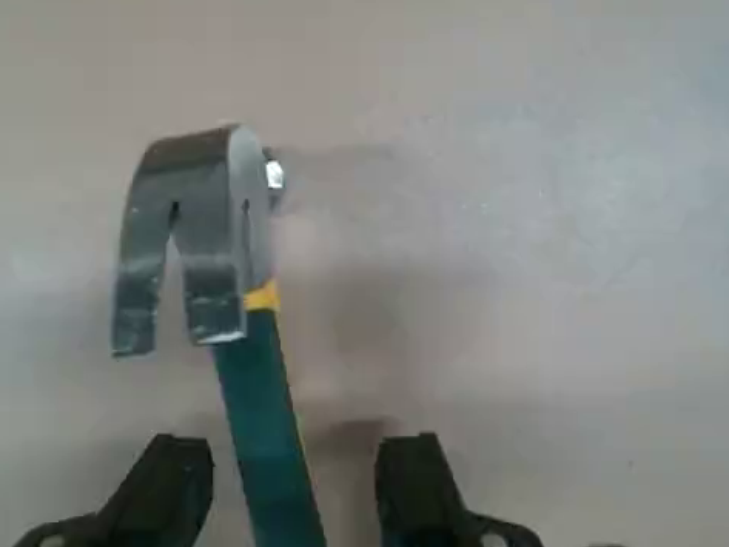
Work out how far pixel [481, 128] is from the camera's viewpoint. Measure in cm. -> 19.3 cm
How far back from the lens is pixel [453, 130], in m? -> 0.194 m
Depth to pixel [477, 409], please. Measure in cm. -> 19.5 cm
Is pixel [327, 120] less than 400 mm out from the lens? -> yes
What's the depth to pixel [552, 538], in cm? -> 19.6 cm
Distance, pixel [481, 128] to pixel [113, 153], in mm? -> 122 mm
